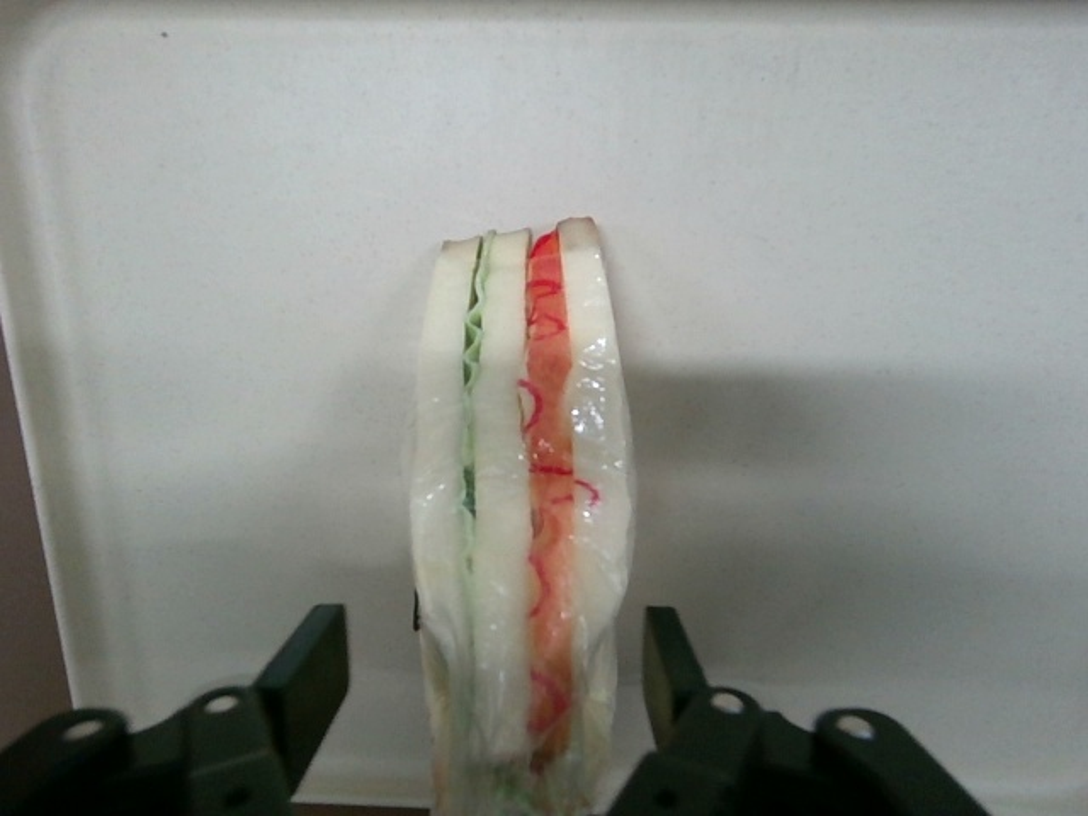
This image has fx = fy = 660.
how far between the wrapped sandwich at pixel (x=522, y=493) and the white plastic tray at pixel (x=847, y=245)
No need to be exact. Approx. 125 millimeters
